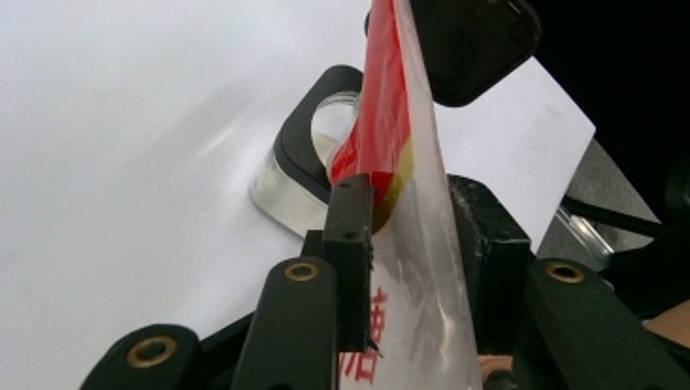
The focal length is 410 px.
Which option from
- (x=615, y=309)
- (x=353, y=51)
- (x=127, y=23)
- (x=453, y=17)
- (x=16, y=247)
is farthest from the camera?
(x=353, y=51)

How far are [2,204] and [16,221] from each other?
1.1 cm

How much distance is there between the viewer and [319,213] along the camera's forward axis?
23.7 cm

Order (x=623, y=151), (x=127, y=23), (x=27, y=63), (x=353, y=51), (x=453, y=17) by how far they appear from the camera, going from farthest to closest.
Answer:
(x=623, y=151), (x=353, y=51), (x=127, y=23), (x=27, y=63), (x=453, y=17)

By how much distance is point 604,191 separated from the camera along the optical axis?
52.97 inches

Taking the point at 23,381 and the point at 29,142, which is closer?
the point at 23,381

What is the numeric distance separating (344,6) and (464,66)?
18.2 centimetres

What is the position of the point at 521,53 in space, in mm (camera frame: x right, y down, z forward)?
(82, -66, 187)

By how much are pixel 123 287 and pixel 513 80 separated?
38.1 cm

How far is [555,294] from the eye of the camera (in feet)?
0.22

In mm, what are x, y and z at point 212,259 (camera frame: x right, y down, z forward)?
(-79, 39, 249)

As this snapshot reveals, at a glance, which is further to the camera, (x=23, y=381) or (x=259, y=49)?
(x=259, y=49)

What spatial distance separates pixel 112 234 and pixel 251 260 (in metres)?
0.08

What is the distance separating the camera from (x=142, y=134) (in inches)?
10.03

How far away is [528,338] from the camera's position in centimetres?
7.5

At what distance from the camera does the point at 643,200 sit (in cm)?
124.6

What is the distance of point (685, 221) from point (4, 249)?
1.527 feet

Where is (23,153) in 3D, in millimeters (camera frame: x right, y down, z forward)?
(-172, -22, 228)

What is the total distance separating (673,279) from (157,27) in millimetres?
495

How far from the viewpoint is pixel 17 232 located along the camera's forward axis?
0.708 feet

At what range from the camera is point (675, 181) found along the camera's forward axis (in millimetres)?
329

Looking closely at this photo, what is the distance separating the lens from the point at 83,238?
22.6 cm

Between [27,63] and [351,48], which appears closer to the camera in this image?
[27,63]
